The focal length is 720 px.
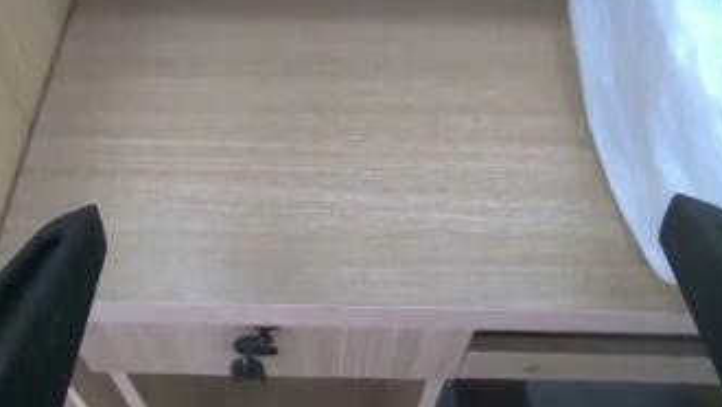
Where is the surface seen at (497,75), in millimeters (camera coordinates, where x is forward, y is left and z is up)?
(543, -95, 91)

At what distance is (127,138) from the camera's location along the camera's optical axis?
48.0 cm

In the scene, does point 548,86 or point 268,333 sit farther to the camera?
point 548,86

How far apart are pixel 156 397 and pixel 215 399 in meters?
0.29

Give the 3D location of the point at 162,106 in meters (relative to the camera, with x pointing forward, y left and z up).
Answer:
(0.501, 0.139, 0.066)

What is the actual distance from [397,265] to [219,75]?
7.76 inches

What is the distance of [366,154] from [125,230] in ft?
0.53

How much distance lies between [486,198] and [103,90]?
272mm

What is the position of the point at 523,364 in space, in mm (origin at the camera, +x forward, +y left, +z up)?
(525, -114, -116)

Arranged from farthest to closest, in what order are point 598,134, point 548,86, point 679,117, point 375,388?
1. point 375,388
2. point 548,86
3. point 598,134
4. point 679,117

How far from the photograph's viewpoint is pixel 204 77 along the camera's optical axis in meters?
0.52

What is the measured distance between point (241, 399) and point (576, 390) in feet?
1.69

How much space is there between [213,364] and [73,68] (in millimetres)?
233

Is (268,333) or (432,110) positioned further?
(432,110)

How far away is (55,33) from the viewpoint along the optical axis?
524 mm

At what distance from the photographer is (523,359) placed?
518 mm

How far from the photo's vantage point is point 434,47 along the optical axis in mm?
557

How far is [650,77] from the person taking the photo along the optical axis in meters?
0.41

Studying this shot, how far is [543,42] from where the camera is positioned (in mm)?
568

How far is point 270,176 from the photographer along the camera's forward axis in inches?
18.53

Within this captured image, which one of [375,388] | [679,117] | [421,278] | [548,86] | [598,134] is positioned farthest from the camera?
[375,388]

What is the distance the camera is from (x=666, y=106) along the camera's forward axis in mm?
392

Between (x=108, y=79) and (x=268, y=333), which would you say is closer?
(x=268, y=333)
